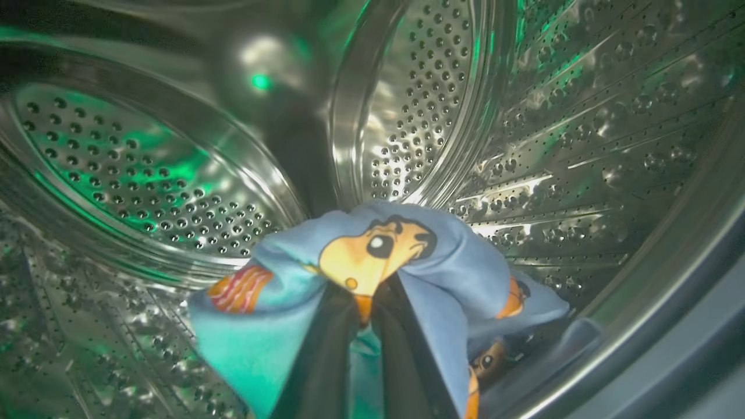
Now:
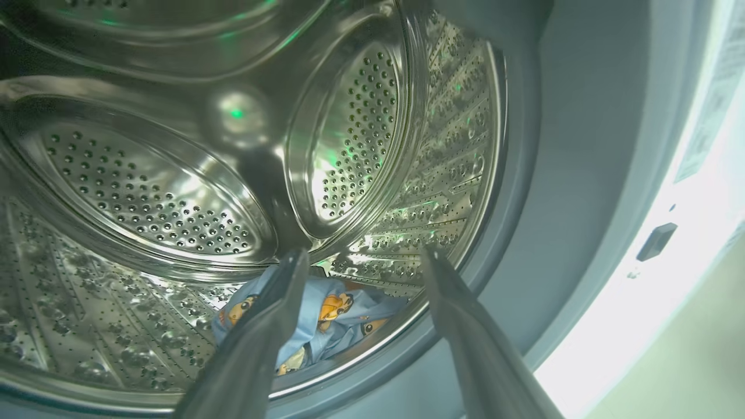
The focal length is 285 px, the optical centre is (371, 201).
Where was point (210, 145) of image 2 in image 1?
[231, 113]
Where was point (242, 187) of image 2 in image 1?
[272, 170]
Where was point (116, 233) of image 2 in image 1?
[117, 233]
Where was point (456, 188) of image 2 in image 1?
[572, 161]
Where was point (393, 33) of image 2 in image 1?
out of view
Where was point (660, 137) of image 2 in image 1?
out of view
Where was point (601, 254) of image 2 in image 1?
out of view
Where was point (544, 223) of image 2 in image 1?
out of view
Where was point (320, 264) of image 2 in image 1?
hidden
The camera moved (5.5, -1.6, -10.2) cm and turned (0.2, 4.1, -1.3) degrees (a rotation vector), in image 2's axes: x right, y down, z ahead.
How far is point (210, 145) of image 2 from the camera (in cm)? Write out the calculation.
In image 1: (231, 113)
Lens distortion: small
With the camera's turn undone = (231, 113) rotated by (-0.2, -4.1, 1.3) degrees = (207, 107)
Parallax in y = 107 − 145 = -38 px
Pixels from centre = 107 − 201 = -94 px
Depth = (focal length × move down − pixels from centre × move ahead) ÷ parallax = (285 × (-1.6) − (-94) × (-10.2)) ÷ (-38) = (-456 − 958.8) ÷ (-38) = -1414.8 ÷ (-38) = 37.2 cm
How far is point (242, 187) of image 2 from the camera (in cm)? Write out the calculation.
In image 1: (272, 170)
Lens distortion: small
With the camera's turn undone = (272, 170) rotated by (-0.2, -4.1, 1.3) degrees = (249, 168)
Parallax in y = 168 − 187 = -19 px
Pixels from centre = 168 − 201 = -33 px
Depth = (focal length × move down − pixels from centre × move ahead) ÷ parallax = (285 × (-1.6) − (-33) × (-10.2)) ÷ (-19) = (-456 − 336.6) ÷ (-19) = -792.6 ÷ (-19) = 41.7 cm
